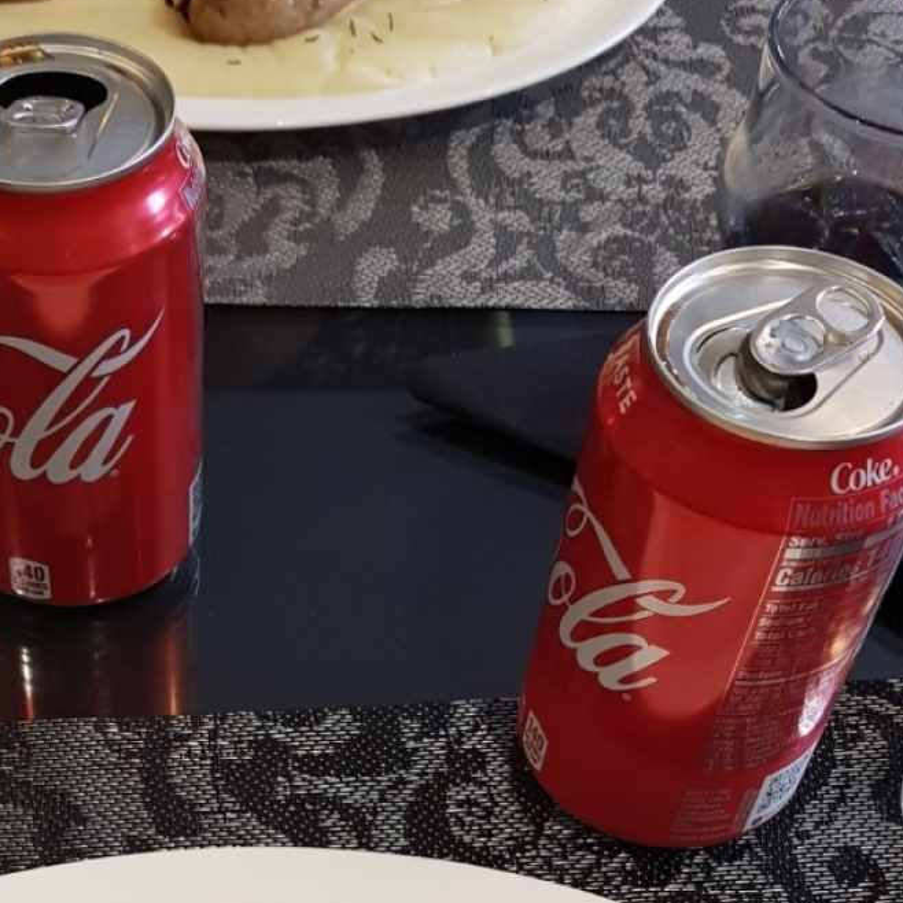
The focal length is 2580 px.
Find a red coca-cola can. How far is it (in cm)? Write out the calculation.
Pixel: (730, 541)
Edge pixels: (620, 832), (836, 257)
Apparent size = √((836 − 620)² + (832 − 257)²) = 614 px
True size ≈ 12.1 cm
Depth = focal length × true size ÷ apparent size = 2580 × 12.1 ÷ 614 = 50.8 cm
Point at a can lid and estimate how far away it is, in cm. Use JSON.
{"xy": [796, 346], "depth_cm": 49.8}
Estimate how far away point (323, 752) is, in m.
0.58
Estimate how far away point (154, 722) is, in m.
0.59
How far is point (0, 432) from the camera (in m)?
0.56
